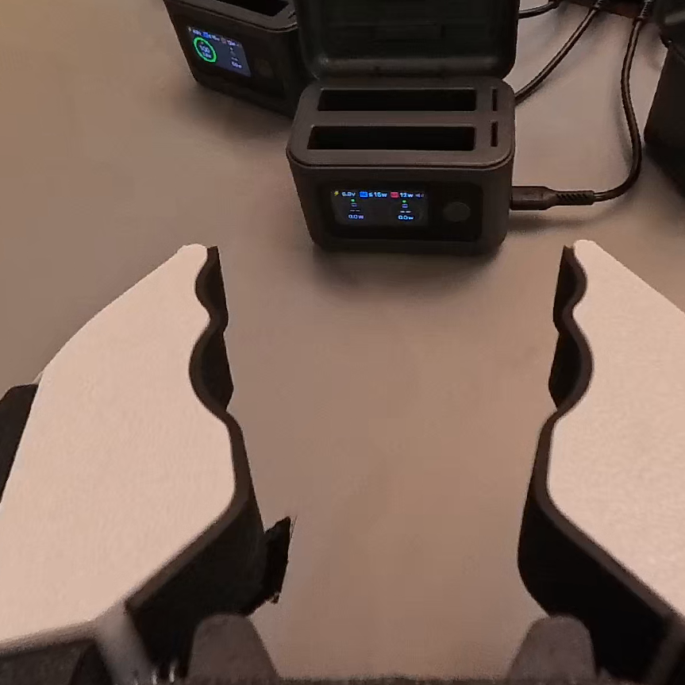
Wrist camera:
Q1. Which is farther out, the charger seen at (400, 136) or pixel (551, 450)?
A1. the charger seen at (400, 136)

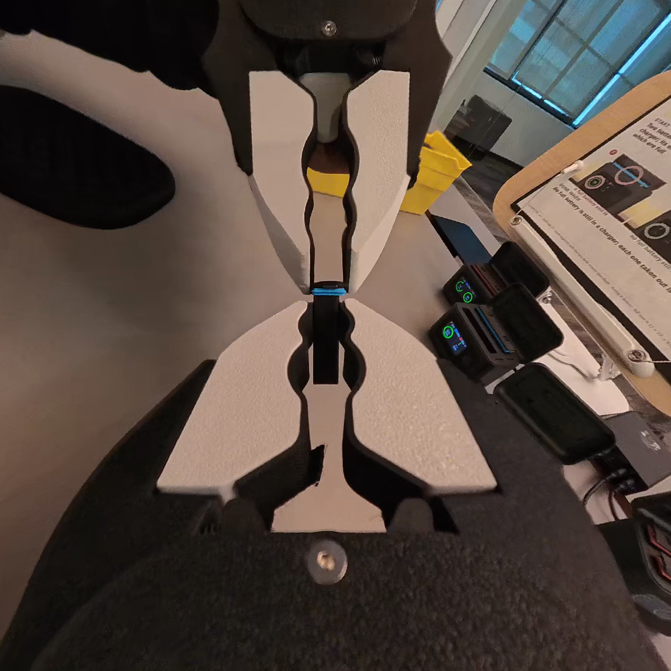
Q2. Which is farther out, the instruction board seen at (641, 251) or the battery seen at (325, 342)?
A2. the instruction board

